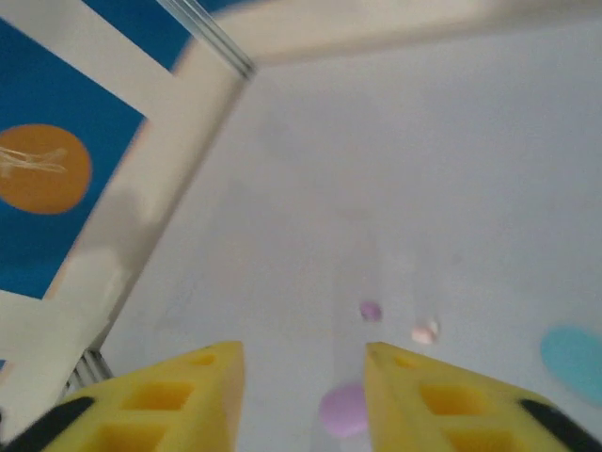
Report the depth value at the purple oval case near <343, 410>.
35.5 cm
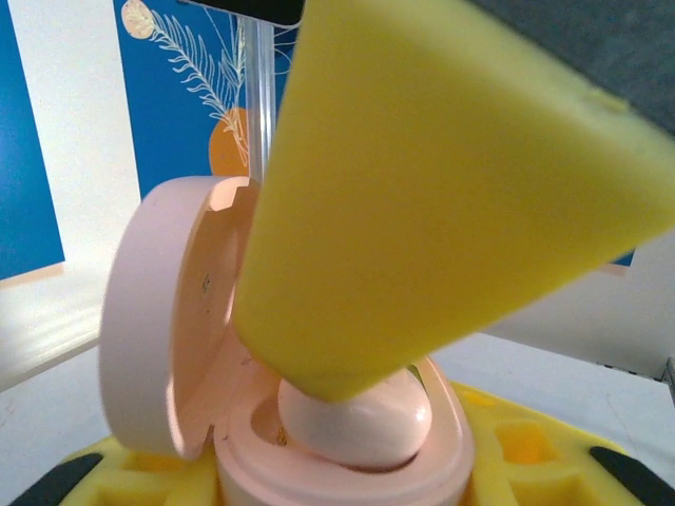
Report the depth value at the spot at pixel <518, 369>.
55.9 cm
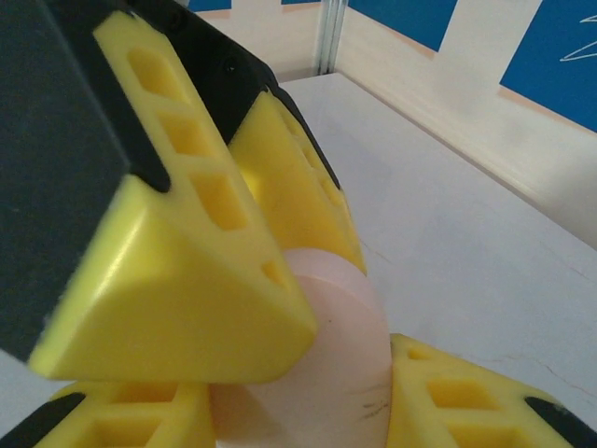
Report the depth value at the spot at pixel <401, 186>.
56.4 cm
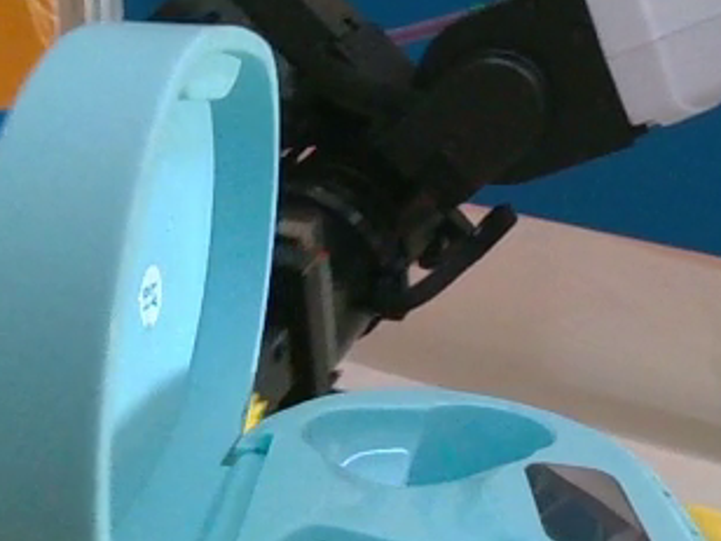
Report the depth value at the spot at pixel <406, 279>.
31.3 cm
